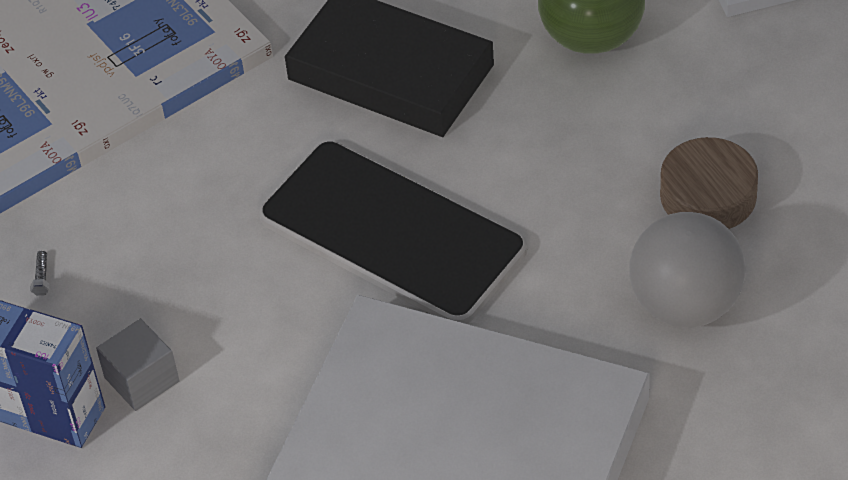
Between the box at [391, 62] and the cube at [138, 364], the distance is 0.25 meters.
Between the point at [562, 448] and the bolt at [40, 275], the distance is 0.32 meters.
Between the point at [199, 349] and the cylinder at [710, 180], the distance is 0.30 meters.
Between the point at [767, 331] and the point at [834, 157], the distance is 0.13 meters.
Between the point at [418, 397] and the point at [134, 332], the distance is 0.16 meters.
The depth of the bolt at [40, 275] is 1.35 meters.
